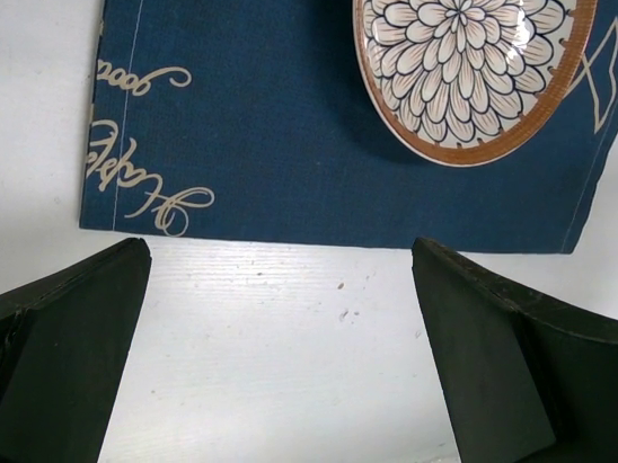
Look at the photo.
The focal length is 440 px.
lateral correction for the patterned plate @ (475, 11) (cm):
right 13
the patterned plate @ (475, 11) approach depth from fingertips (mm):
212
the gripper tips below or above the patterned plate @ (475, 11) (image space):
below
